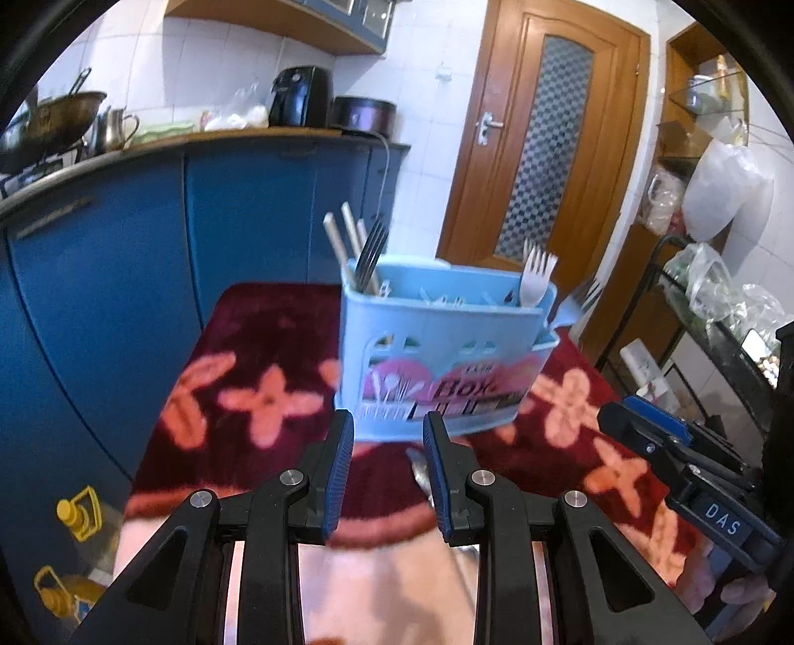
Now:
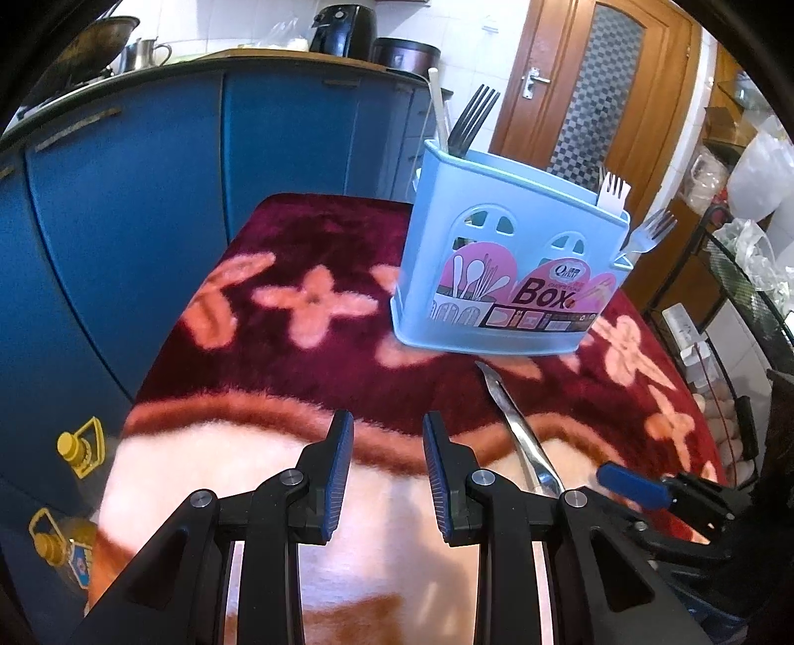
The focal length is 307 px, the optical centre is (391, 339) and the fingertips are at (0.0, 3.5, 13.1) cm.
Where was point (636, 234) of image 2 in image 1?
[562, 308]
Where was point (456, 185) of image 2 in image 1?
[363, 318]
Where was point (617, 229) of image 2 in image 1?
[529, 321]
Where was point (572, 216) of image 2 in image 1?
[476, 324]
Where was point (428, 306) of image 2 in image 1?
[358, 409]
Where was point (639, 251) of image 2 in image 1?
[562, 325]
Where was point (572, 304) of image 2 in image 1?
[495, 389]
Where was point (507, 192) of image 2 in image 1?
[408, 318]
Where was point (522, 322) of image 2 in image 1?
[447, 410]
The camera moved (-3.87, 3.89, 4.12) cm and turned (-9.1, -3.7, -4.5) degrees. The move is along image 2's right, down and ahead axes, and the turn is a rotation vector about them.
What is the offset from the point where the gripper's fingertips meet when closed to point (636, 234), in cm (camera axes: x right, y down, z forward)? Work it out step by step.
Same point in image 1: (562, 308)
Lens distortion: too large to triangulate
Depth ≈ 19.7 cm
Right of the camera ≈ 22.0 cm
Down from the camera ≈ -9.4 cm
From the fingertips = (right, down, depth) − fingertips = (22.0, -9.4, 19.7) − (0.0, 3.5, 13.1) = (22.0, -12.9, 6.6) cm
Would closing now pinch that exact spot? no
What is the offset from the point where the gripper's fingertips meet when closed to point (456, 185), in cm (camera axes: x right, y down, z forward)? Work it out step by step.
Same point in image 1: (363, 318)
Lens distortion: too large to triangulate
Depth ≈ 14.8 cm
Right of the camera ≈ 3.5 cm
Down from the camera ≈ -8.3 cm
From the fingertips = (right, down, depth) − fingertips = (3.5, -8.3, 14.8) − (0.0, 3.5, 13.1) = (3.5, -11.8, 1.7) cm
Would closing now pinch that exact spot? no
